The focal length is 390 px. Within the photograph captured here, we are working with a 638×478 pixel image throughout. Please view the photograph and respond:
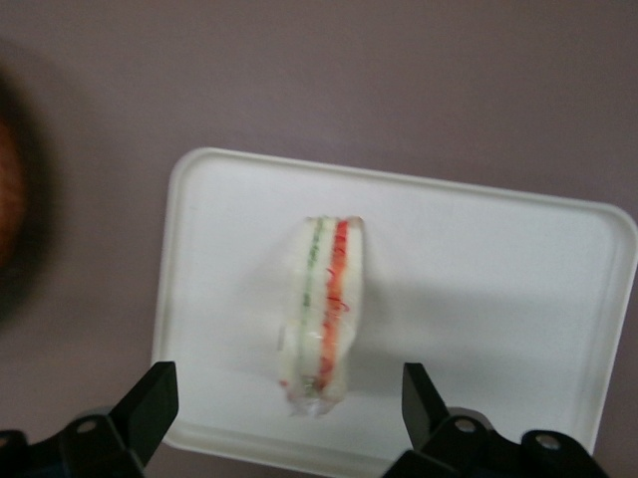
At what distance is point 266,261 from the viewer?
0.333m

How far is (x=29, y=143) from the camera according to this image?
33.9cm

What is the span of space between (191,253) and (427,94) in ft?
0.782

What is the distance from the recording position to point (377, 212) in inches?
12.69

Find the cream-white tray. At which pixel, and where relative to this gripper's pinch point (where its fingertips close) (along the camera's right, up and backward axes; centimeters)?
[478, 280], offset (14.3, 2.2, -15.7)

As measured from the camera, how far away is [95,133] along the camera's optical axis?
335 mm

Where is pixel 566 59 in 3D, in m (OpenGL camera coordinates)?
(0.192, 0.145, -0.301)

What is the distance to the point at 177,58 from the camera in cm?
32.4

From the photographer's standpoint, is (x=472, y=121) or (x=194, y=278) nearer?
(x=472, y=121)

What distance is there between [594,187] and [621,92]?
0.075 meters

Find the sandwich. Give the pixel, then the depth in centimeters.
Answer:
(324, 310), 26.3 centimeters

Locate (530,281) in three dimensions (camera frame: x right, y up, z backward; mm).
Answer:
(173, -31, -318)

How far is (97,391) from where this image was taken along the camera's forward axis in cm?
35.8

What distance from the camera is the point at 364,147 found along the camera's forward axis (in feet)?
1.046

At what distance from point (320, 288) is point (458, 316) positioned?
0.129 m

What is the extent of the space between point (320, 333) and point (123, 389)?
225 mm

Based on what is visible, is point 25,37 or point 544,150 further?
point 25,37

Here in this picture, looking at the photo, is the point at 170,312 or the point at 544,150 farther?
the point at 170,312

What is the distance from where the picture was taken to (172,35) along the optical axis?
323 millimetres
